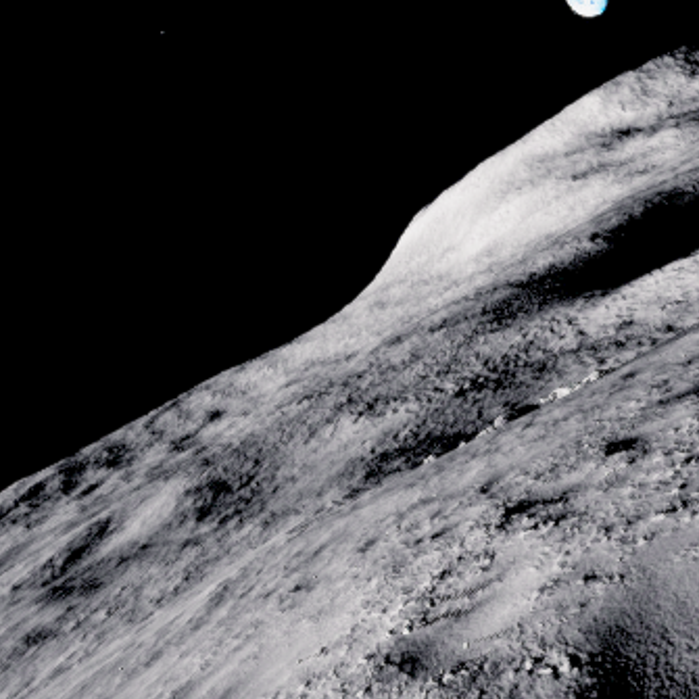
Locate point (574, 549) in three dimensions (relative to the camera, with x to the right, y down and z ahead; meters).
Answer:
(1.26, 1.12, 3.48)

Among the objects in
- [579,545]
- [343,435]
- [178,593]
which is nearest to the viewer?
[579,545]

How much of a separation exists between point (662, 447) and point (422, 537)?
3034mm

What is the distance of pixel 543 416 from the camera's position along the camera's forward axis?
38.3 feet

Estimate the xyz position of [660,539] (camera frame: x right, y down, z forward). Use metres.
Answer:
(1.48, 0.91, 2.94)

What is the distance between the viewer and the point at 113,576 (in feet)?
175

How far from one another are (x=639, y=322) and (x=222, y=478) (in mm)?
47481

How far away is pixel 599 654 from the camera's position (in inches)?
87.0

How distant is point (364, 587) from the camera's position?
20.3 feet

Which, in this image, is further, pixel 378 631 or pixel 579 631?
pixel 378 631

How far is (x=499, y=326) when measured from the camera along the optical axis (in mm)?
79543

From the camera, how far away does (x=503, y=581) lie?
3.68 meters

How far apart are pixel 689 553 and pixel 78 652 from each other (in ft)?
119

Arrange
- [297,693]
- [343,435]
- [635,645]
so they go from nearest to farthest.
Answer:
[635,645], [297,693], [343,435]

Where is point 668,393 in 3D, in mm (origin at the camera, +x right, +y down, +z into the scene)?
(3313, 472, 6610)

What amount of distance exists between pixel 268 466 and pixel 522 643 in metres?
69.2

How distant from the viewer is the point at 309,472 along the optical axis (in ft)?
182

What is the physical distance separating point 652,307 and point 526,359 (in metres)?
10.8

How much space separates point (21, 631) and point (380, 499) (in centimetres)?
4825

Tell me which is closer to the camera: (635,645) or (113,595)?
(635,645)

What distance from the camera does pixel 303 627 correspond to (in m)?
6.14

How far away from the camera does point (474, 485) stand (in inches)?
324

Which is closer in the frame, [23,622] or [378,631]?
[378,631]
